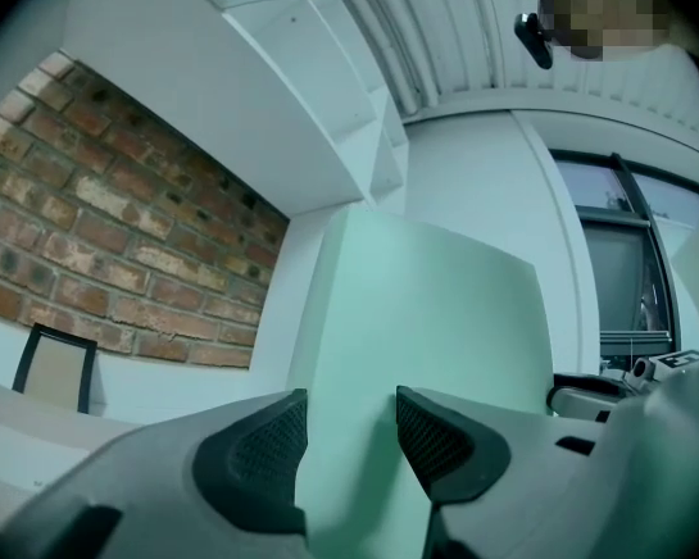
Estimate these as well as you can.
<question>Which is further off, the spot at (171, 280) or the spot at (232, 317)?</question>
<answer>The spot at (232, 317) is further.</answer>
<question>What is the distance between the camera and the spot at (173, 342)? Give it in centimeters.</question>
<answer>I'd estimate 31.4 cm.</answer>
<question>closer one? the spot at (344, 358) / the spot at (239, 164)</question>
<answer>Going with the spot at (344, 358).</answer>
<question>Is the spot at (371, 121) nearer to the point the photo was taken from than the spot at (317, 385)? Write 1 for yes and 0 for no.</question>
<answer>0</answer>
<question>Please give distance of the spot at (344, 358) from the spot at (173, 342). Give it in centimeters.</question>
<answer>Roughly 43.4 cm in a straight line.</answer>
